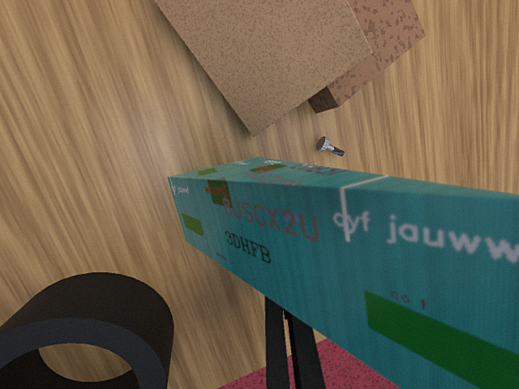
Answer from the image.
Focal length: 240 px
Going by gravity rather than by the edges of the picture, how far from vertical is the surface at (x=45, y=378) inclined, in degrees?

0

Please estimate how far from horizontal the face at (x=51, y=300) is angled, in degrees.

90

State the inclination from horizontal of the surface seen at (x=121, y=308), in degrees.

90

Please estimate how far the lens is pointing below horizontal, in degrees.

72

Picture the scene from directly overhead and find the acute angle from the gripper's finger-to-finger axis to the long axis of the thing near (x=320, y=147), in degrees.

24

